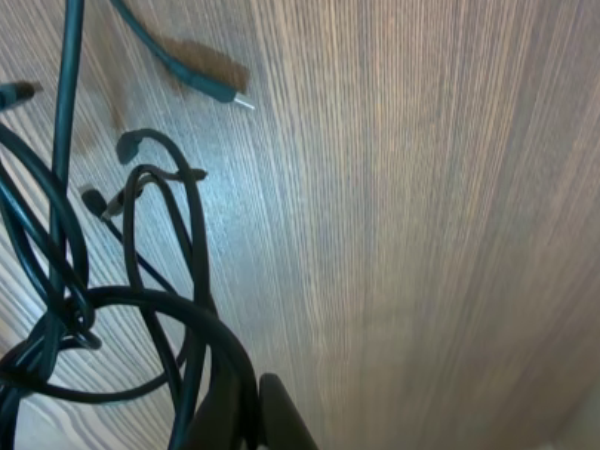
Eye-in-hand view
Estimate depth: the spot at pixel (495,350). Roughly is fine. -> 56 centimeters
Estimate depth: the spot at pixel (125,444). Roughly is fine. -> 51 centimeters
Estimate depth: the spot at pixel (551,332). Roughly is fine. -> 56 centimeters
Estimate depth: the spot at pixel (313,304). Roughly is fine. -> 41 centimeters
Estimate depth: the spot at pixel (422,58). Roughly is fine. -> 28 centimeters
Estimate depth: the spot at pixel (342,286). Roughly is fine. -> 40 centimeters
